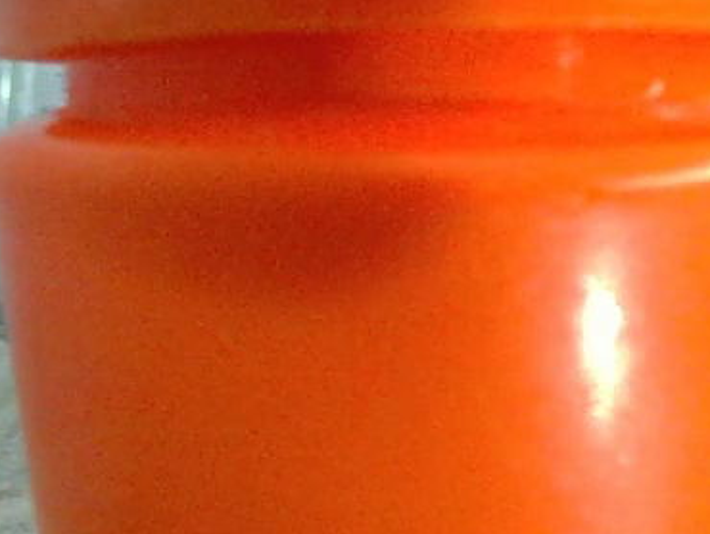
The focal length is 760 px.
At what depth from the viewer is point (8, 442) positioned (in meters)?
0.589

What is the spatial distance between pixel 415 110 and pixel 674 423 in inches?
1.10

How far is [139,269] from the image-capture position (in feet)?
0.172

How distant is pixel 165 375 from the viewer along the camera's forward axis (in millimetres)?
53

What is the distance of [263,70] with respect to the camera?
0.051m

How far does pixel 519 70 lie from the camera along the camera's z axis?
48mm

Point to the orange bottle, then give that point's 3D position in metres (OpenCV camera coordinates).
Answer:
(419,371), at (0.004, 0.007, 0.049)

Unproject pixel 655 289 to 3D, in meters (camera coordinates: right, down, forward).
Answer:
(0.020, 0.001, 0.048)

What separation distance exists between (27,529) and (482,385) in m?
0.550

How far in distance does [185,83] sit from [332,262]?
0.055ft

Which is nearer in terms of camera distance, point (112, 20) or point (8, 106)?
point (112, 20)

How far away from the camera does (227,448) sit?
5.3cm

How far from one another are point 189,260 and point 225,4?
0.017 m

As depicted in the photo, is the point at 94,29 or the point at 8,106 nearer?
the point at 94,29

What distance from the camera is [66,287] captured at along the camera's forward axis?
0.185 feet

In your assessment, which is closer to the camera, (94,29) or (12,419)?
(94,29)

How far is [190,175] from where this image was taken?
0.049 metres

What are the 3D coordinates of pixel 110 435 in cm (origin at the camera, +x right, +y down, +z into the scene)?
(-1.8, 1.2, 5.7)
